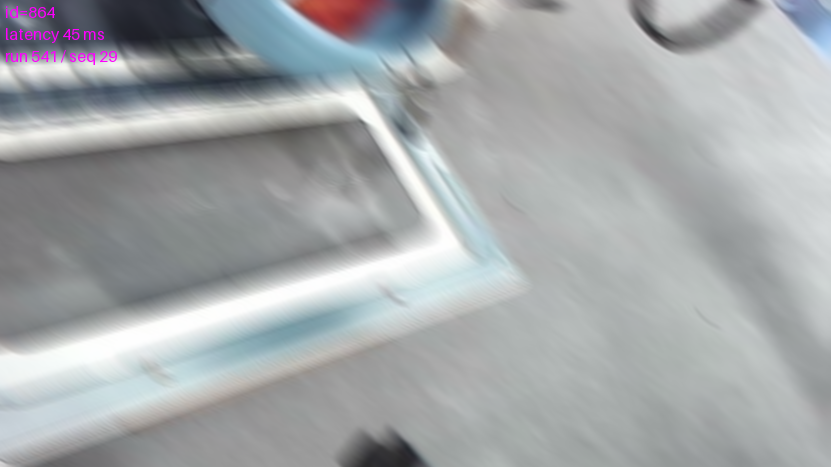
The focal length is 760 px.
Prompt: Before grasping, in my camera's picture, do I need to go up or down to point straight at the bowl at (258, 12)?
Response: up

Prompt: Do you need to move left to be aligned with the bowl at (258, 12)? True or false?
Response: true

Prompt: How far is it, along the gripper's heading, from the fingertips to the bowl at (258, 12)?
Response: 22.1 centimetres

